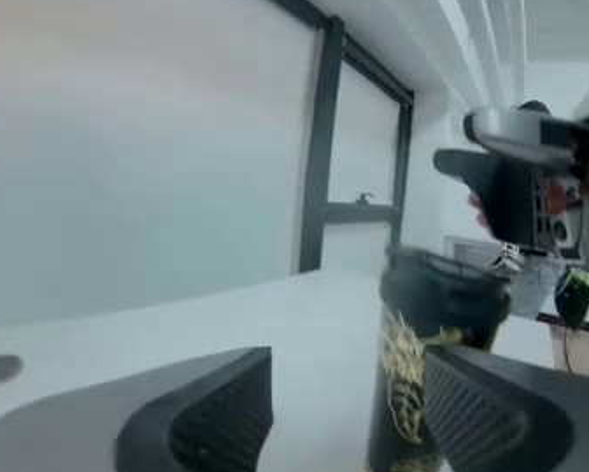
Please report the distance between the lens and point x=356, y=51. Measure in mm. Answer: 1174
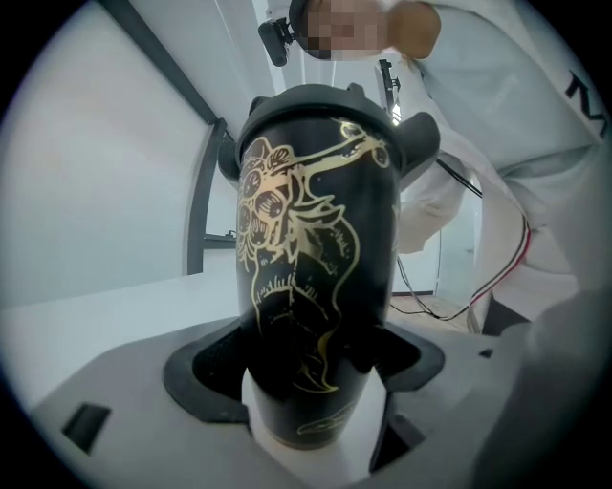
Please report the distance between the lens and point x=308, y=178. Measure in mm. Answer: 69
